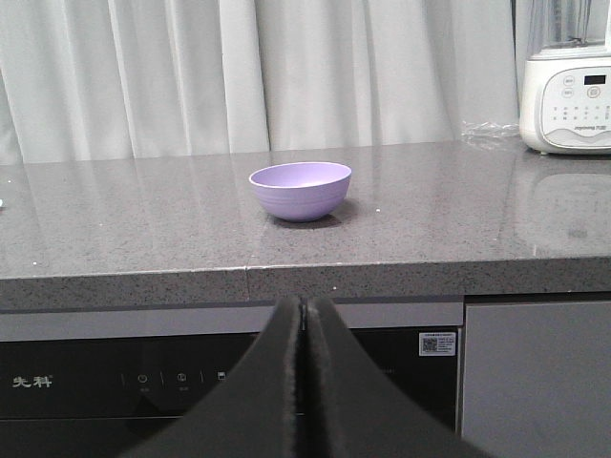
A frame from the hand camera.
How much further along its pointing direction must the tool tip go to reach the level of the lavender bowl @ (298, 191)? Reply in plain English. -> The forward offset of the lavender bowl @ (298, 191) from the gripper's fingertips along the gripper's pointing direction is 16.6 in.
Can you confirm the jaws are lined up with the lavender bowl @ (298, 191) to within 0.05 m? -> Nope
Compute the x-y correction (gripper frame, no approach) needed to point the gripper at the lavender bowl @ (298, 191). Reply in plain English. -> The in-plane displacement from the gripper axis to the lavender bowl @ (298, 191) amounts to 0.1 in left and 4.0 in down.
